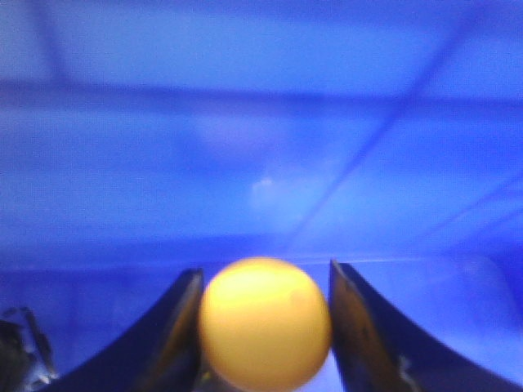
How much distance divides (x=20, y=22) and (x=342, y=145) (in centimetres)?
7.4

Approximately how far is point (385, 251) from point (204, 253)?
9.0 cm

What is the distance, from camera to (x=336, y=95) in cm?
8.7

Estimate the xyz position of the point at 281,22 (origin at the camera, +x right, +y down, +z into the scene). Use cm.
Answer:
(0.3, -2.8, 6.8)

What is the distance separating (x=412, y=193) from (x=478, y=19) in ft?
0.25

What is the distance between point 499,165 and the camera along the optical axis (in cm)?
12.8

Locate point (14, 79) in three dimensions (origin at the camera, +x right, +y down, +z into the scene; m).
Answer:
(-0.045, -0.020, 0.073)

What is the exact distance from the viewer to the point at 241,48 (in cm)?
7.2

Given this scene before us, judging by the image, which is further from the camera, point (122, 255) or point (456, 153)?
point (122, 255)

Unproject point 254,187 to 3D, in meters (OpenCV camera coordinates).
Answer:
(-0.003, 0.000, 0.121)

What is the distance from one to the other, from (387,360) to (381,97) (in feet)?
0.18

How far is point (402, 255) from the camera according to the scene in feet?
0.68

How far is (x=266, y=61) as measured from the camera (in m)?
0.08

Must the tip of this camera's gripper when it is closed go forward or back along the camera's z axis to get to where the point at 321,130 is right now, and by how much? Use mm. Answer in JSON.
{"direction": "back", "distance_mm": 19}

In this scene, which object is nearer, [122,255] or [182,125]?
[182,125]

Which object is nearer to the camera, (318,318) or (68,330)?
(318,318)

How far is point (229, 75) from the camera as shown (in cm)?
7.8

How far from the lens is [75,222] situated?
0.13 m

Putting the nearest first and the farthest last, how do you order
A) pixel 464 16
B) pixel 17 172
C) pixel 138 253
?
pixel 464 16
pixel 17 172
pixel 138 253

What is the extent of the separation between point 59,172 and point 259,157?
0.05m

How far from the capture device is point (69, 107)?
81 millimetres

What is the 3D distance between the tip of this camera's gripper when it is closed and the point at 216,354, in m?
0.02

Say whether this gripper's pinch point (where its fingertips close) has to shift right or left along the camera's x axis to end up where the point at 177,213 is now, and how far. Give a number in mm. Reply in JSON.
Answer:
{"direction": "left", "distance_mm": 29}

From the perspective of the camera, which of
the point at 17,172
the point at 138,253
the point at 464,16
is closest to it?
the point at 464,16

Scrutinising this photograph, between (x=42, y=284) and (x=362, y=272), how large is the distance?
0.15m

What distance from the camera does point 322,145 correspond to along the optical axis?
0.10m

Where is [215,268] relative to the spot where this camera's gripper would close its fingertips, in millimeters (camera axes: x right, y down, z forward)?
(-23, 5, 63)
